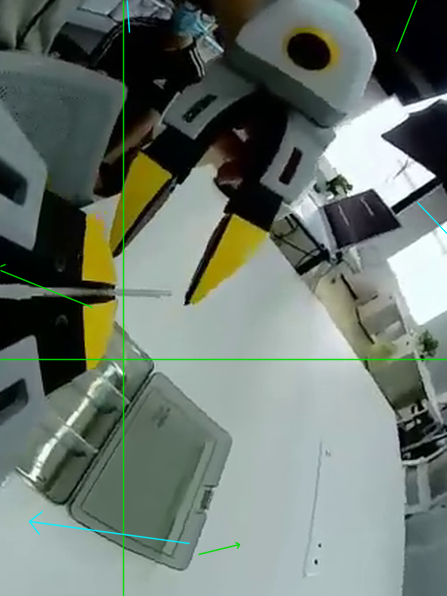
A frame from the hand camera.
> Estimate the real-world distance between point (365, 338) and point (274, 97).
469.5 cm
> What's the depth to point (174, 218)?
50.1 cm
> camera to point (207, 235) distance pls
56.6 cm
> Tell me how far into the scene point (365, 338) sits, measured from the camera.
421.2 cm
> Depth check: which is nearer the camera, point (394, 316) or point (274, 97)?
point (274, 97)
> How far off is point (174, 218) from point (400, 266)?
463.2 cm
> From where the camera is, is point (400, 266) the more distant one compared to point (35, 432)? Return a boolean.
true
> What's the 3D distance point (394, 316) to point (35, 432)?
487.6 cm
